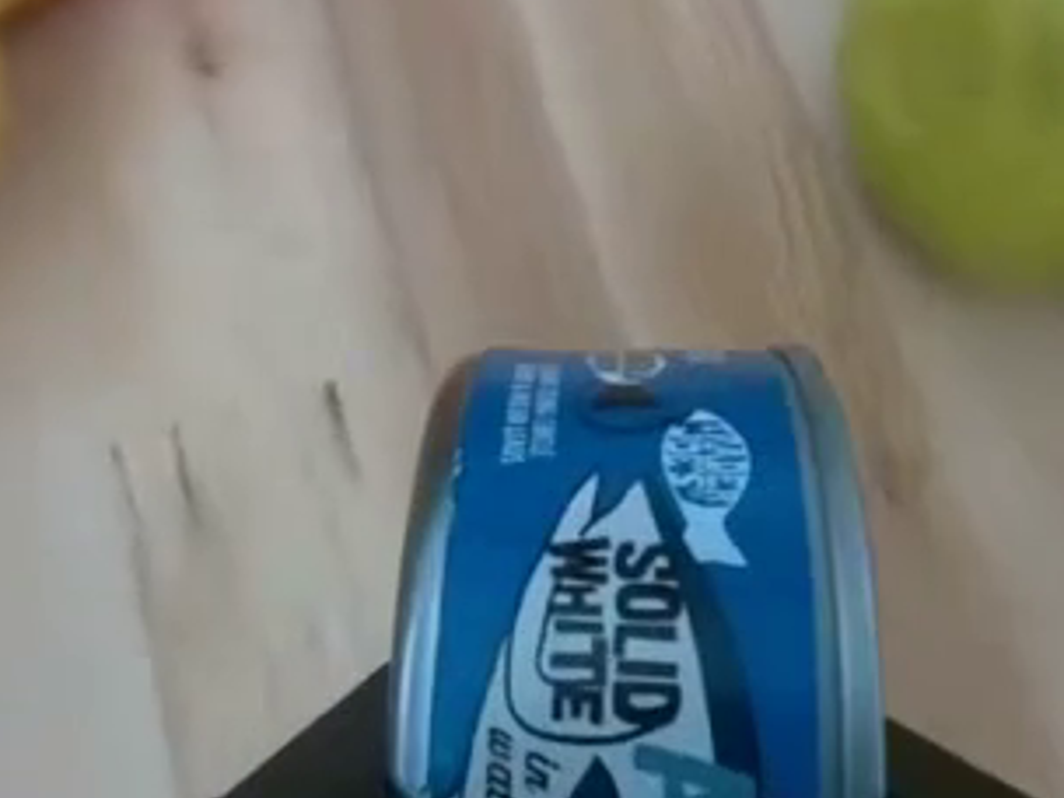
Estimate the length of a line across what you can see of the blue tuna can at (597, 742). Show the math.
Physical span ≈ 3.4 cm
Endpoints: (393, 742), (883, 742)
Apparent span = 883 - 393 = 490 px
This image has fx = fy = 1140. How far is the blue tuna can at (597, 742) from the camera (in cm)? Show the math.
Depth = focal length · physical span / apparent span = 1140 · 3.4 / 490 = 7.9 cm
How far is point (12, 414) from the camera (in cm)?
19.1
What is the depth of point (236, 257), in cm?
19.9
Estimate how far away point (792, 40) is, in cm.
20.7
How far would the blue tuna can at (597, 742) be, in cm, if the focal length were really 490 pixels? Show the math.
Depth = focal length · physical span / apparent span = 490 · 3.4 / 490 = 3.4 cm
